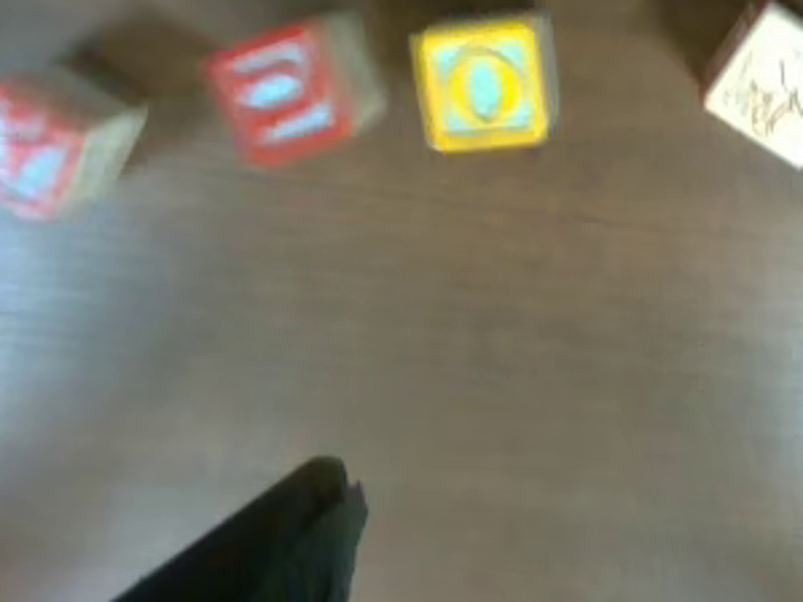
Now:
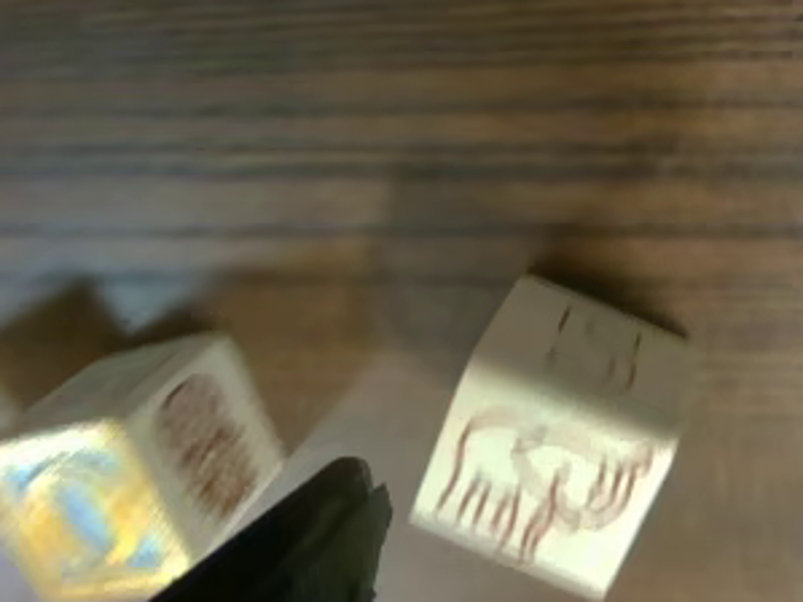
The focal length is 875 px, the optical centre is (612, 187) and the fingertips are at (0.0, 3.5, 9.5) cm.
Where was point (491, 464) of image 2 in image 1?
[760, 75]
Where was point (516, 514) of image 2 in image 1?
[768, 106]
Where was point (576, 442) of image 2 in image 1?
out of view
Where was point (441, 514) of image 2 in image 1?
[725, 104]
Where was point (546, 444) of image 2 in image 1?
[798, 64]
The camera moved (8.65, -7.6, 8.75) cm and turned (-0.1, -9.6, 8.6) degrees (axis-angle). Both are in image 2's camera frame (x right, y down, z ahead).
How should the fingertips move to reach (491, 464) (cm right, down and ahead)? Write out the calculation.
Match in image 1: (760, 75)
Lens distortion: small
Without the rotation = (760, 75) rotated by (0.1, 9.6, -8.6) degrees = (896, 36)
Shift in y = 36 − 464 = -428 px
Pixels from centre = 36 − 187 = -151 px
Depth = (focal length × move down − pixels from centre × move ahead) / shift = (875 × (-7.6) − (-151) × 8.75) / (-428) = (-6650 − (-1321.25)) / (-428) = -5328.75 / (-428) = 12.5 cm
Right of the camera = (x − centre x) × depth / focal length = (491 − 612) × 12.5 / 875 = -1.7 cm
Down from the camera = (y − centre y) × depth / focal length = (464 − 187) × 12.5 / 875 = 4.0 cm
From the fingertips = (right, down, depth) − fingertips = (-1.7, 4.0, 12.5) − (0.0, 3.5, 9.5) = (-1.7, 0.5, 3.0) cm
Between the fingers? no
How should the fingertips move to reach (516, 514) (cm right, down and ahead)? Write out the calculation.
Match in image 1: (768, 106)
Lens distortion: small
Without the rotation = (768, 106) rotated by (0.1, 9.6, -8.6) degrees = (910, 66)
Shift in y = 66 − 514 = -448 px
Pixels from centre = 66 − 187 = -121 px
Depth = (focal length × move down − pixels from centre × move ahead) / shift = (875 × (-7.6) − (-121) × 8.75) / (-448) = (-6650 − (-1058.75)) / (-448) = -5591.25 / (-448) = 12.5 cm
Right of the camera = (x − centre x) × depth / focal length = (516 − 612) × 12.5 / 875 = -1.4 cm
Down from the camera = (y − centre y) × depth / focal length = (514 − 187) × 12.5 / 875 = 4.7 cm
From the fingertips = (right, down, depth) − fingertips = (-1.4, 4.7, 12.5) − (0.0, 3.5, 9.5) = (-1.4, 1.2, 3.0) cm
Between the fingers? no
